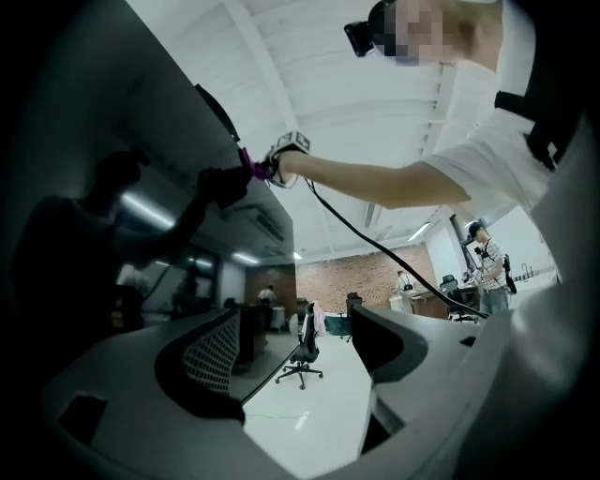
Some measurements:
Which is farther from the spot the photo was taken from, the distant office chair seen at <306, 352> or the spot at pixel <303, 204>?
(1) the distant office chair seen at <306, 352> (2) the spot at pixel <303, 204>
2
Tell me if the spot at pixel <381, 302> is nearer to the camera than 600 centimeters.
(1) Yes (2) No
1
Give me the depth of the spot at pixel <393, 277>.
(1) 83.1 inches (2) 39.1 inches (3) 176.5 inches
3
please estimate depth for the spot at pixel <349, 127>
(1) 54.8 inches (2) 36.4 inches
1
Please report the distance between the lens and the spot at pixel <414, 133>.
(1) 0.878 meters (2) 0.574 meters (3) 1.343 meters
3
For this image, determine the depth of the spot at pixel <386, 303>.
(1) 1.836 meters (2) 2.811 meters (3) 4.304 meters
3
